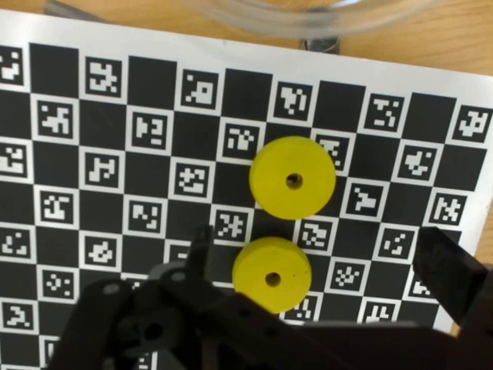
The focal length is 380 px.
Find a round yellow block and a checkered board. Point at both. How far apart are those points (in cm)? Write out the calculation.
Round yellow block: at (271, 270), depth ≈ 17.1 cm
Checkered board: at (96, 125), depth ≈ 16.2 cm
Difference across the image ≈ 10.0 cm
Depth difference = 17.1 - 16.2 = 0.9 cm
Total distance = √(difference across the image² + depth difference²) = √(10.0² + 0.9²) = 10.0 cm
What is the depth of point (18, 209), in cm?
17.2
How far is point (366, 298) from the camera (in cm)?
18.8
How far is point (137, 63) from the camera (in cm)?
15.5
